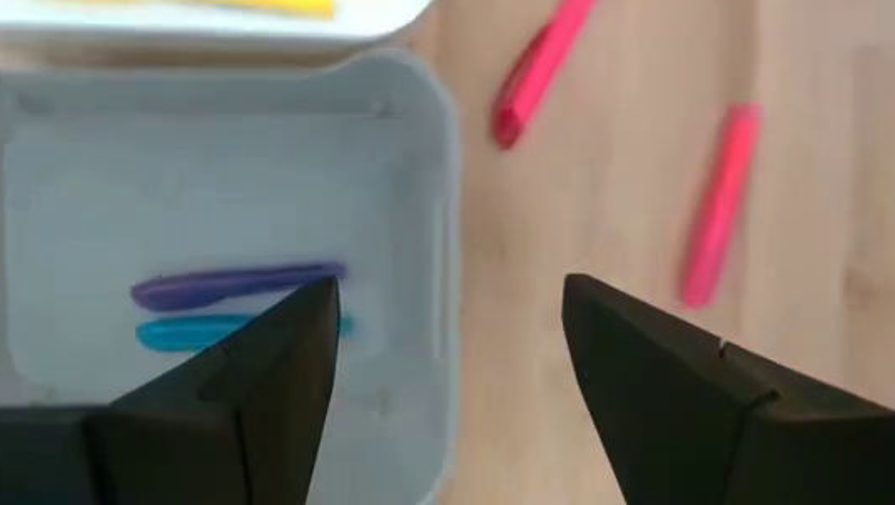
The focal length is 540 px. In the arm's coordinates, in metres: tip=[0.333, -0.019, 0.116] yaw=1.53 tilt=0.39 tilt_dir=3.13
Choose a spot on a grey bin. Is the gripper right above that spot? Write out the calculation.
Grey bin: pixel (419, 204)
Going straight down, the gripper lands at: (442, 278)
Gap right in the image ≈ -0.007 m
Gap up in the image ≈ 0.026 m
Image right, in the arm's axes = (cos(yaw), sin(yaw)) = (cos(1.53), sin(1.53)) = (0.041, 0.999)
Image up, in the arm's axes = (-sin(yaw), cos(yaw)) = (-0.999, 0.041)
Move = gap right * image right + gap up * image up = -0.007 * (0.041, 0.999) + 0.026 * (-0.999, 0.041) = (-0.026, -0.006) m
Target = tip + move = (0.333, -0.019) + (-0.026, -0.006) = (0.307, -0.025) m
Distance to move = sqrt((-0.026)^2 + (-0.006)^2) = 0.027 m
Lined up (within 0.02 m)? 0.027 >= 0.02, so no
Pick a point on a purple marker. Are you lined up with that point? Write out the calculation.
Purple marker: pixel (237, 286)
Going straight down, the gripper lands at: (442, 278)
Gap right in the image ≈ -0.084 m
Gap up in the image ≈ -0.009 m
Image right, in the arm's axes = (cos(yaw), sin(yaw)) = (cos(1.53), sin(1.53)) = (0.041, 0.999)
Image up, in the arm's axes = (-sin(yaw), cos(yaw)) = (-0.999, 0.041)
Move = gap right * image right + gap up * image up = -0.084 * (0.041, 0.999) + (-0.009) * (-0.999, 0.041) = (0.006, -0.084) m
Target = tip + move = (0.333, -0.019) + (0.006, -0.084) = (0.339, -0.103) m
Distance to move = sqrt(0.006^2 + (-0.084)^2) = 0.084 m
Lined up (within 0.02 m)? 0.084 >= 0.02, so no
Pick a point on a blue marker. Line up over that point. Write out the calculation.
Blue marker: pixel (194, 333)
Going straight down, the gripper lands at: (442, 278)
Gap right in the image ≈ -0.102 m
Gap up in the image ≈ -0.028 m
Image right, in the arm's axes = (cos(yaw), sin(yaw)) = (cos(1.53), sin(1.53)) = (0.041, 0.999)
Image up, in the arm's axes = (-sin(yaw), cos(yaw)) = (-0.999, 0.041)
Move = gap right * image right + gap up * image up = -0.102 * (0.041, 0.999) + (-0.028) * (-0.999, 0.041) = (0.024, -0.103) m
Target = tip + move = (0.333, -0.019) + (0.024, -0.103) = (0.357, -0.122) m
Distance to move = sqrt(0.024^2 + (-0.103)^2) = 0.106 m
Lined up already (within 0.02 m)? 0.106 >= 0.02, so no
